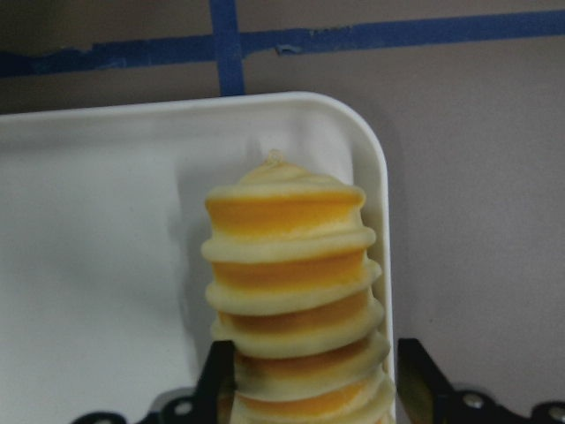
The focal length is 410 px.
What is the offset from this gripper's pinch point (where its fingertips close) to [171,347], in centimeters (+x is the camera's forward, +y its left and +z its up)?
(1.9, 6.1, -0.2)

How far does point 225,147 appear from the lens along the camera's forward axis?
0.541 ft

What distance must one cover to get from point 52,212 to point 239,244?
8.5 cm

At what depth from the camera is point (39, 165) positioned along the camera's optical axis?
163 mm

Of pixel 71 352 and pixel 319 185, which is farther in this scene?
pixel 71 352

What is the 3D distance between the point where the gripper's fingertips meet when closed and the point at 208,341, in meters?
0.049

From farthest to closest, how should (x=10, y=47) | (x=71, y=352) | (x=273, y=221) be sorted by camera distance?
1. (x=71, y=352)
2. (x=10, y=47)
3. (x=273, y=221)

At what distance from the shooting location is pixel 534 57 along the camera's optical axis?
0.545 ft

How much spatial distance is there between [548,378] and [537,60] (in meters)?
0.145

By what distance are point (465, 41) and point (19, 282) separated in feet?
0.681

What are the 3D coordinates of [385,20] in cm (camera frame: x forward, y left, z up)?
(16.1, -4.0, 7.5)

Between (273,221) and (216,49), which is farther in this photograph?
(216,49)

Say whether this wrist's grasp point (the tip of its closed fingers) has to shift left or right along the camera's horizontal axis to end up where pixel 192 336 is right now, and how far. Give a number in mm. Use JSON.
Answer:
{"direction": "left", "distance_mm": 52}

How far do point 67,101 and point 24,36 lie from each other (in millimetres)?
28

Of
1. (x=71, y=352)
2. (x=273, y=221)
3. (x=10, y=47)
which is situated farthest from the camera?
(x=71, y=352)

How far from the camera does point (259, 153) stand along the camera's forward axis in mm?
166

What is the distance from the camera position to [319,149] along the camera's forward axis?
167 mm

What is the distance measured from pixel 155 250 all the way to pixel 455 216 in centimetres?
12.8

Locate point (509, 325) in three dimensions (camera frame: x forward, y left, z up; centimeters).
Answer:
(18.7, -10.3, -5.2)

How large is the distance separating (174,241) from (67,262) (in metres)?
0.045

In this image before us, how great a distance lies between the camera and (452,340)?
187 millimetres

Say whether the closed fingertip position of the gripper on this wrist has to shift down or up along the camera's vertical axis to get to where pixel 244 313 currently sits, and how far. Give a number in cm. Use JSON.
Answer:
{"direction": "up", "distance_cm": 2.4}

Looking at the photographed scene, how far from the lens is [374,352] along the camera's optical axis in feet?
0.481

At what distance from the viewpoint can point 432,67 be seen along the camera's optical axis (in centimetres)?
16.5

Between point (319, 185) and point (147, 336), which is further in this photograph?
point (147, 336)

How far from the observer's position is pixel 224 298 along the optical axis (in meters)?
0.140

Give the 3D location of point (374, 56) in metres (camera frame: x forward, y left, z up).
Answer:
(0.163, -0.036, 0.062)
